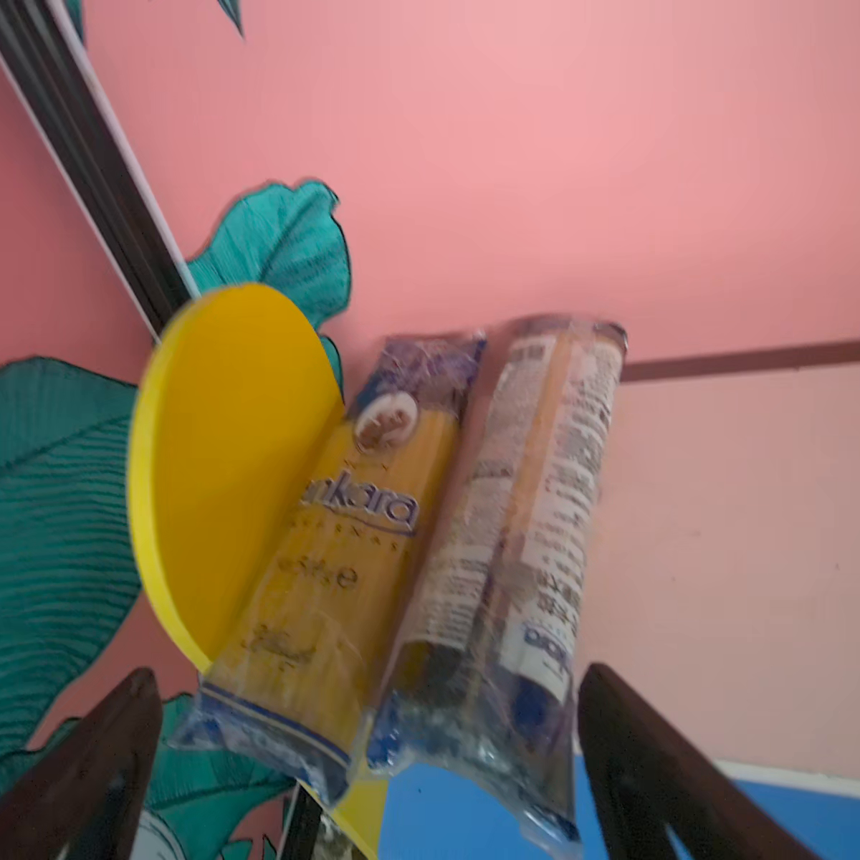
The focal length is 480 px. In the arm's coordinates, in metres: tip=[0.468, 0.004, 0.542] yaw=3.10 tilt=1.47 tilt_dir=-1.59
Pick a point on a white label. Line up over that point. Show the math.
White label: pixel (540, 628)
Spot straight below the gripper: below the picture
Error right in the picture ~ 0.047 m
Error up in the picture ~ 0.058 m
Picture right, in the arm's axes = (cos(yaw), sin(yaw)) = (cos(3.10), sin(3.10)) = (-0.999, 0.042)
Picture up, in the arm's axes = (-sin(yaw), cos(yaw)) = (-0.042, -0.999)
Move = error right * picture right + error up * picture up = 0.047 * (-0.999, 0.042) + 0.058 * (-0.042, -0.999) = (-0.049, -0.056) m
Goal = tip + move = (0.468, 0.004) + (-0.049, -0.056) = (0.419, -0.052) m
Distance to move = sqrt((-0.049)**2 + (-0.056)**2) = 0.074 m
Already lined up (within 0.02 m)? 0.074 >= 0.02, so no
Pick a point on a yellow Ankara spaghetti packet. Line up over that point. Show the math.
Yellow Ankara spaghetti packet: pixel (291, 682)
Spot straight below the gripper: below the picture
Error right in the picture ~ -0.050 m
Error up in the picture ~ 0.054 m
Picture right, in the arm's axes = (cos(yaw), sin(yaw)) = (cos(3.10), sin(3.10)) = (-0.999, 0.042)
Picture up, in the arm's axes = (-sin(yaw), cos(yaw)) = (-0.042, -0.999)
Move = error right * picture right + error up * picture up = -0.050 * (-0.999, 0.042) + 0.054 * (-0.042, -0.999) = (0.048, -0.056) m
Goal = tip + move = (0.468, 0.004) + (0.048, -0.056) = (0.516, -0.052) m
Distance to move = sqrt(0.048**2 + (-0.056)**2) = 0.074 m
Already lined up (within 0.02 m)? 0.074 >= 0.02, so no
